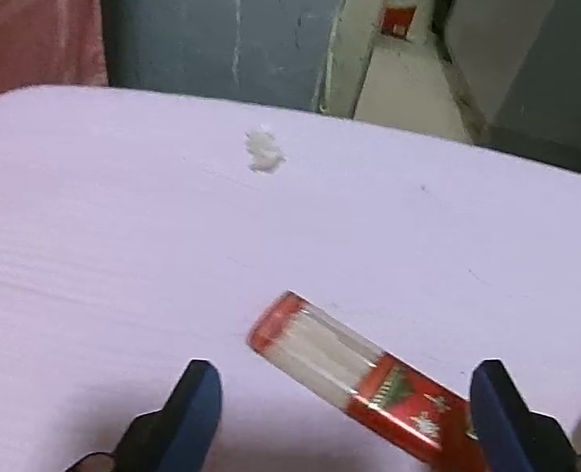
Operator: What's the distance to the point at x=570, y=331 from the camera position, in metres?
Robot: 0.160
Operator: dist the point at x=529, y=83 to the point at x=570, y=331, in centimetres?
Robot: 85.3
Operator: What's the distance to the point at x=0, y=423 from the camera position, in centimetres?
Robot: 11.3
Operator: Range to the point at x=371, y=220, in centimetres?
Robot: 18.3
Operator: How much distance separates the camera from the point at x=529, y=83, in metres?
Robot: 0.851
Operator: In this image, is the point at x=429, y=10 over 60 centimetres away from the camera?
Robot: yes
